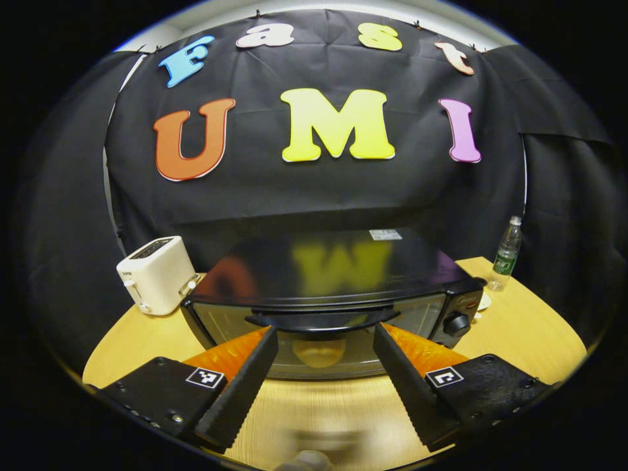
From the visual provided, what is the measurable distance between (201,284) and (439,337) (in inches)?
11.56

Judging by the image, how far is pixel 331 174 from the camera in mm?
568

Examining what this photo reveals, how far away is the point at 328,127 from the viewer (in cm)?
53.5

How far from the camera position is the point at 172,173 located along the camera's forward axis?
52.8 centimetres

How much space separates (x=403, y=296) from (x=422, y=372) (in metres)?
0.108

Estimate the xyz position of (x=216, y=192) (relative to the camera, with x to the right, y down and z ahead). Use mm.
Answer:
(-288, -143, 558)

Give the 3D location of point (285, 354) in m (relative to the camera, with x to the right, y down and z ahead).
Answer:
(-0.037, 0.160, 0.211)

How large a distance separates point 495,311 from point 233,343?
1.702 ft

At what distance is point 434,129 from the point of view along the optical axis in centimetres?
50.7

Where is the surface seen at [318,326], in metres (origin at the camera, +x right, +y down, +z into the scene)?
(0.002, 0.085, 0.157)

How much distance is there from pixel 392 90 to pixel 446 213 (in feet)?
1.690

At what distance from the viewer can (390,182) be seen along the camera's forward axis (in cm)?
58.2

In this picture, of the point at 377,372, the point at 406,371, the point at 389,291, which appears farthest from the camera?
the point at 377,372

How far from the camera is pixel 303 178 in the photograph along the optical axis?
0.567 metres

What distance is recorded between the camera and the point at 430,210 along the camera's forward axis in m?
0.597

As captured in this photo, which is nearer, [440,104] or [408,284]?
[408,284]

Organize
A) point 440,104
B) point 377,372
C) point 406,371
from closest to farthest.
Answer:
point 406,371 < point 377,372 < point 440,104

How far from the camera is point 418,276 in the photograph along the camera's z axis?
199 mm

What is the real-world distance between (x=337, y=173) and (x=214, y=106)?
47.3 centimetres

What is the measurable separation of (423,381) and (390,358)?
3.9 cm

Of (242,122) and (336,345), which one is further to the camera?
(242,122)

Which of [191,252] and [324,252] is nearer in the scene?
[324,252]

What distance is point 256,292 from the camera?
0.652 feet
